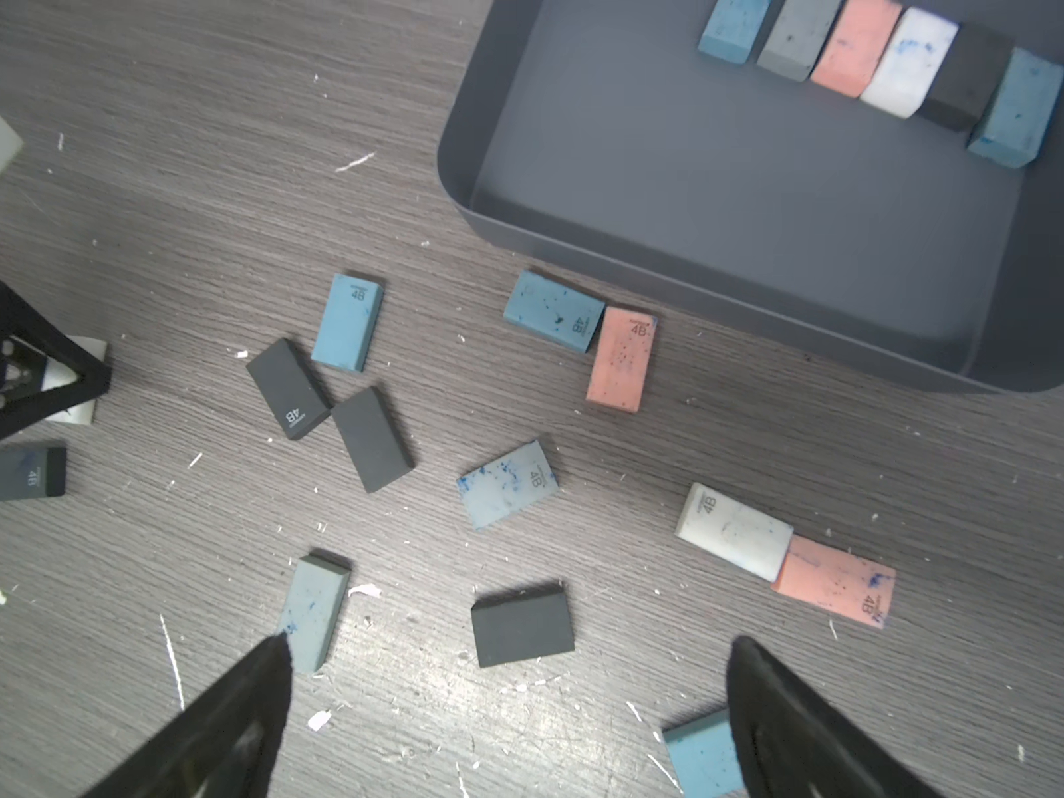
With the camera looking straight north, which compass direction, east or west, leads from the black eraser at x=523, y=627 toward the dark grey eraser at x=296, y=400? west
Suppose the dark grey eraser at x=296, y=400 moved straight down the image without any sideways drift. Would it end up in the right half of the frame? no
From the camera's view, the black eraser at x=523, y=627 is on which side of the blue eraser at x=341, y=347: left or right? right
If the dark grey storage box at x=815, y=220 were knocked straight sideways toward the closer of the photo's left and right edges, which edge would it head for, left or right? right
